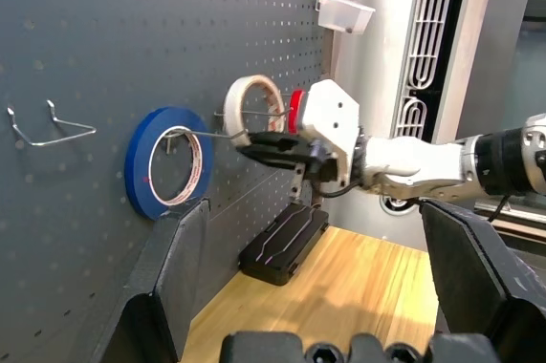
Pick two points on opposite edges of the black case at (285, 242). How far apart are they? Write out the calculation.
Real size ≈ 8.5 cm
Edge pixels: (266, 228), (305, 258)
Size in the image = √((305 - 266)² + (258 - 228)²) = 49 px
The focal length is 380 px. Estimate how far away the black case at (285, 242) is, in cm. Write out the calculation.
Depth = focal length · real size / size in the image = 380 · 8.5 / 49 = 65.9 cm
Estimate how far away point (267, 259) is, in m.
0.565
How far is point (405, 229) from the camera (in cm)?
100.4
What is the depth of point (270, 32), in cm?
52.2
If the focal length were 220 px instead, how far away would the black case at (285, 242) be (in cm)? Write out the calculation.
Depth = focal length · real size / size in the image = 220 · 8.5 / 49 = 38.2 cm
